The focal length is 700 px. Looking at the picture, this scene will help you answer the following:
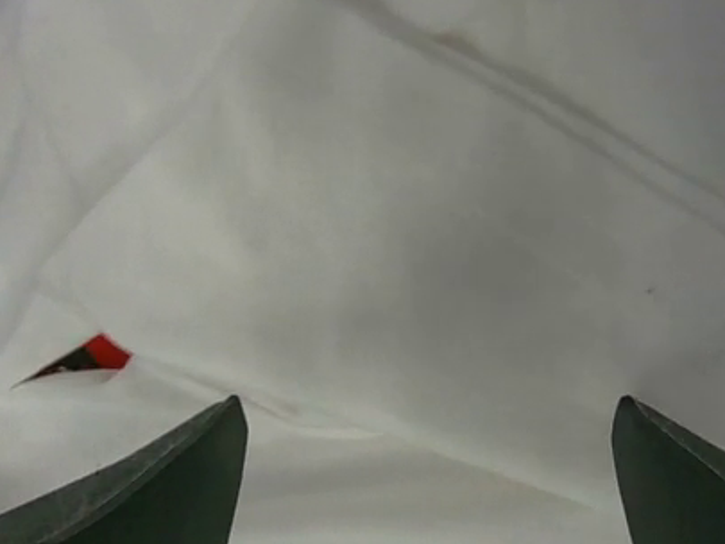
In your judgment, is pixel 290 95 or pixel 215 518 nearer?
pixel 215 518

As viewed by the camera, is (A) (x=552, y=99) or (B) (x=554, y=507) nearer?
(A) (x=552, y=99)

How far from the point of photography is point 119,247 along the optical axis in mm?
246

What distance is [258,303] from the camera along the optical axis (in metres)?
0.218

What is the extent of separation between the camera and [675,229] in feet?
0.488

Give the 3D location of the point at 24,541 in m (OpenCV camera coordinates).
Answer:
(-0.038, 0.030, 0.081)

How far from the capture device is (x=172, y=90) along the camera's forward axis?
221mm

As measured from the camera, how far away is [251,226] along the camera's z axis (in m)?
0.212

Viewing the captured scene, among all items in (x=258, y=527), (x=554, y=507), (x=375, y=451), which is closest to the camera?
(x=554, y=507)

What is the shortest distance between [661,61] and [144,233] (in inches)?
6.58

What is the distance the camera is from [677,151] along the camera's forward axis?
0.146 meters

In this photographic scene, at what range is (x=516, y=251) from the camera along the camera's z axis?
0.563ft

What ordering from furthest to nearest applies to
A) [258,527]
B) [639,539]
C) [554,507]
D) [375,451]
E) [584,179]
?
[258,527] → [375,451] → [554,507] → [584,179] → [639,539]

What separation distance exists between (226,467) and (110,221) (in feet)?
0.443

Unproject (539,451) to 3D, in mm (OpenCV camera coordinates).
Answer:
(48, 49, 182)

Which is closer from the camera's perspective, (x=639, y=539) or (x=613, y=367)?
(x=639, y=539)

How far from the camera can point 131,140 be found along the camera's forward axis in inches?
9.33

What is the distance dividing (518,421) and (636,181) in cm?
7.1

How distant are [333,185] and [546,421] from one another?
0.085 m

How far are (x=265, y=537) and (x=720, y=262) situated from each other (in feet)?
0.581

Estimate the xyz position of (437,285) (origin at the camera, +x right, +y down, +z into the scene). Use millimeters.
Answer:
(20, 4, 186)

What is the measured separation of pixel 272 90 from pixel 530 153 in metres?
0.074

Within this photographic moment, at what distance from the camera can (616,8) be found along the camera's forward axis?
0.475ft
